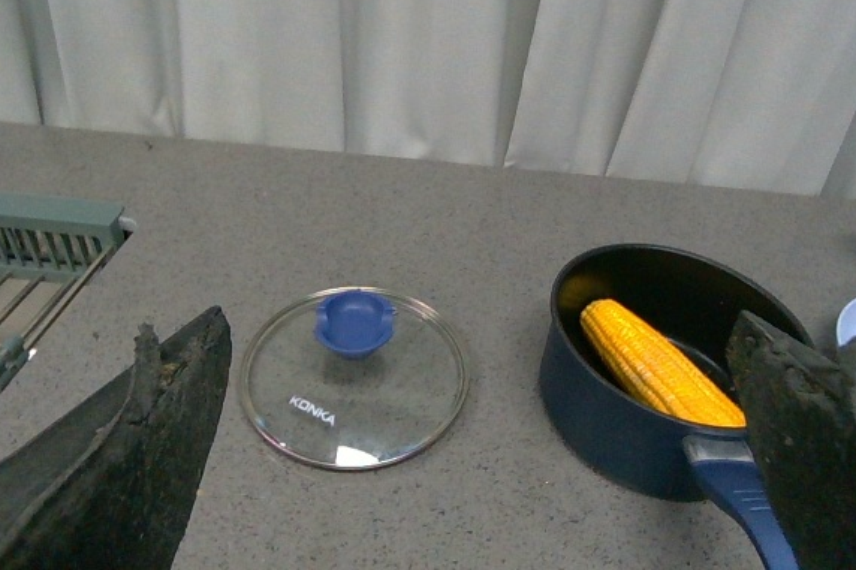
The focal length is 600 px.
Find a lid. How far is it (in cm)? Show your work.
Position in the image: (353, 376)
Edge pixels: (240, 379), (469, 379)
Apparent size = 469 − 240 = 229 px
Physical size ≈ 16.8 cm
Depth = focal length × physical size / apparent size = 600 × 16.8 / 229 = 44.0 cm
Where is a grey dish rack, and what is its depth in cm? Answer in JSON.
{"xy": [9, 265], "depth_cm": 63.2}
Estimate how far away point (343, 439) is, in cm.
40.1
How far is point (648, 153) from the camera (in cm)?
71.1
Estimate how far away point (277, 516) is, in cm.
35.6
